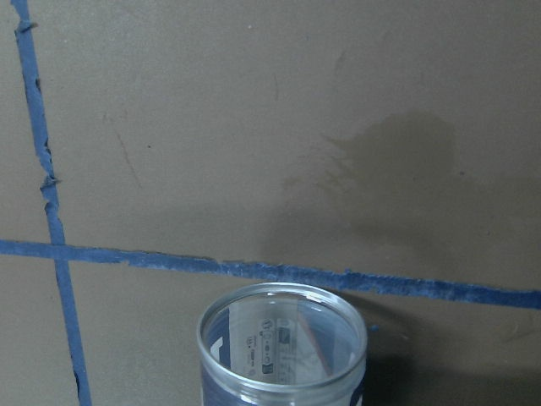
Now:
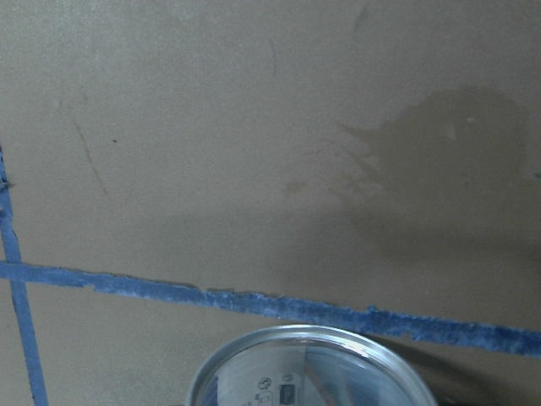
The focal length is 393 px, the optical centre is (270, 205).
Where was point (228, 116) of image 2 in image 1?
[241, 129]
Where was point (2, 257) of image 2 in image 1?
[48, 241]
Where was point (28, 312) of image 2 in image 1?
[69, 285]
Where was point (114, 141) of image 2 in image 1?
[149, 147]
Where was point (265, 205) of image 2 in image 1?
[268, 195]
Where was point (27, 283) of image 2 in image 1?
[70, 261]
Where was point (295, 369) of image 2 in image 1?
[292, 318]
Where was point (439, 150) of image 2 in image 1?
[395, 156]
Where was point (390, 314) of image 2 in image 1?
[361, 274]
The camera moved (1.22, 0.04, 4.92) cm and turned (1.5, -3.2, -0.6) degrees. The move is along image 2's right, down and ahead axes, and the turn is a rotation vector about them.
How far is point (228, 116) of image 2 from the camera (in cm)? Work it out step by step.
In image 1: (241, 129)
Lens distortion: small
Without the rotation = (241, 129) rotated by (-1.5, 3.2, 0.6) degrees = (264, 140)
Disparity in x = 264 − 228 = 36 px
Pixels from centre = 264 − 270 = -6 px
Depth = (focal length × move right − pixels from centre × move ahead) / disparity = (393 × 1.22 − (-6) × 4.92) / 36 = (479.46 − (-29.52)) / 36 = 508.98 / 36 = 14.1 cm
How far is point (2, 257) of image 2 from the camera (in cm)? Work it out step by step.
In image 1: (48, 241)
Lens distortion: small
Without the rotation = (48, 241) rotated by (-1.5, 3.2, 0.6) degrees = (75, 248)
Disparity in x = 75 − 2 = 73 px
Pixels from centre = 75 − 270 = -195 px
Depth = (focal length × move right − pixels from centre × move ahead) / disparity = (393 × 1.22 − (-195) × 4.92) / 73 = (479.46 − (-959.4)) / 73 = 1438.86 / 73 = 19.7 cm
